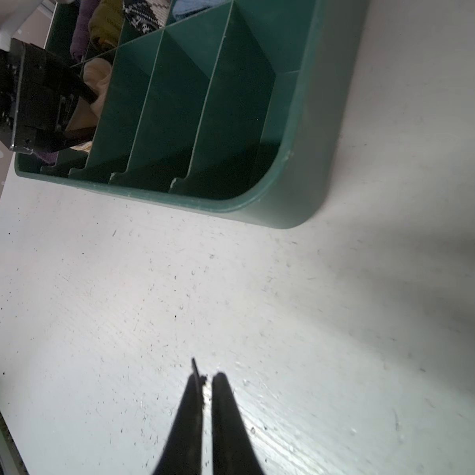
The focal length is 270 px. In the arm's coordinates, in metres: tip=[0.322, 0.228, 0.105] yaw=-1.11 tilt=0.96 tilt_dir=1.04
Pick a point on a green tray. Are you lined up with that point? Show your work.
Green tray: at (238, 206)
Going straight down, the gripper lands at: (293, 356)
Gap right in the image: about 0.013 m (measured in the arm's xy plane; from this camera angle, the point appears left of the landing spot)
Gap up in the image: about 0.062 m
Image right, in the arm's axes = (cos(yaw), sin(yaw)) = (cos(-1.11), sin(-1.11)) = (0.445, -0.896)
Image up, in the arm's axes = (-sin(yaw), cos(yaw)) = (0.896, 0.445)
Move = gap right * image right + gap up * image up = 0.013 * (0.445, -0.896) + 0.062 * (0.896, 0.445) = (0.061, 0.016) m
New position = tip + move = (0.322, 0.228) + (0.061, 0.016) = (0.383, 0.244) m
Distance to move = sqrt(0.061^2 + 0.016^2) = 0.063 m
Lined up (within 0.02 m)? 0.063 >= 0.02, so no
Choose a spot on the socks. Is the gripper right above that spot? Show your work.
Socks: at (97, 76)
Going straight down, the gripper lands at: (293, 356)
Gap right in the image: about -0.116 m
Gap up in the image: about 0.204 m
Image right, in the arm's axes = (cos(yaw), sin(yaw)) = (cos(-1.11), sin(-1.11)) = (0.445, -0.896)
Image up, in the arm's axes = (-sin(yaw), cos(yaw)) = (0.896, 0.445)
Move = gap right * image right + gap up * image up = -0.116 * (0.445, -0.896) + 0.204 * (0.896, 0.445) = (0.131, 0.195) m
New position = tip + move = (0.322, 0.228) + (0.131, 0.195) = (0.453, 0.423) m
Distance to move = sqrt(0.131^2 + 0.195^2) = 0.235 m
Lined up (within 0.02 m)? 0.235 >= 0.02, so no
